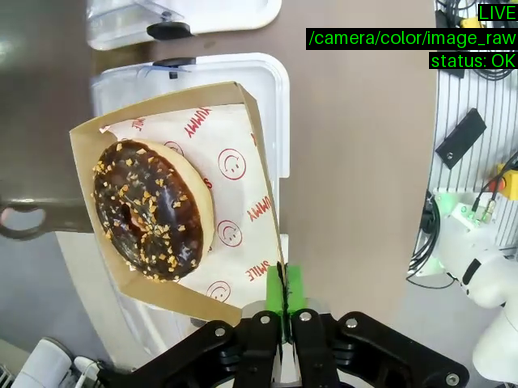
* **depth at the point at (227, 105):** 5.4 inches
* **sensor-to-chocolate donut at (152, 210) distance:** 5.6 inches
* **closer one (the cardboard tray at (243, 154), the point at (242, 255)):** the cardboard tray at (243, 154)
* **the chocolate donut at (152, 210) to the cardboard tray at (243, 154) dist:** 2.1 inches
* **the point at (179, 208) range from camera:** 5.6 inches
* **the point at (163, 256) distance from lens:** 6.0 inches
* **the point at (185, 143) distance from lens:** 6.0 inches
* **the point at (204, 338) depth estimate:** 3.7 inches
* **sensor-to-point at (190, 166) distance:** 6.0 inches
